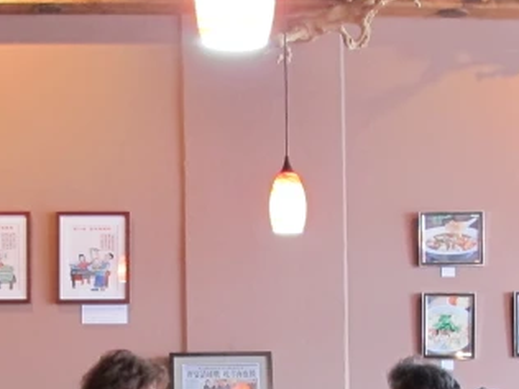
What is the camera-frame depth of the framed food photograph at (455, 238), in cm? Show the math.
Opposite edges: (417, 238), (484, 238)
Real size across the view ≈ 32.6 cm
Size in the image = 484 - 417 = 67 px
Focal length ≈ 1140 px
Distance from the camera = focal length × real size / size in the image = 1140 × 32.6 / 67 = 554.7 cm
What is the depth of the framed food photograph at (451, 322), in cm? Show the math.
Opposite edges: (447, 293), (447, 359)
Real size across the view ≈ 32.3 cm
Size in the image = 359 - 293 = 66 px
Distance from the camera = focal length × real size / size in the image = 1140 × 32.3 / 66 = 557.9 cm
